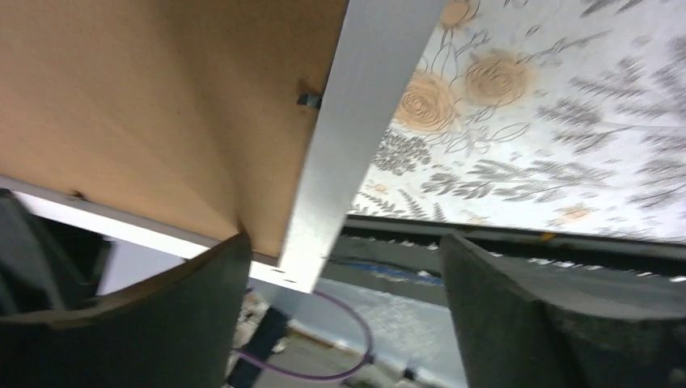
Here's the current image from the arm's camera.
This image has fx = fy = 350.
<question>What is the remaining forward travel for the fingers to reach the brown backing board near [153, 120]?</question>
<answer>1.5 cm</answer>
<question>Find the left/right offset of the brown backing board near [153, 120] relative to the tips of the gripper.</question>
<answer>left by 6.6 cm</answer>
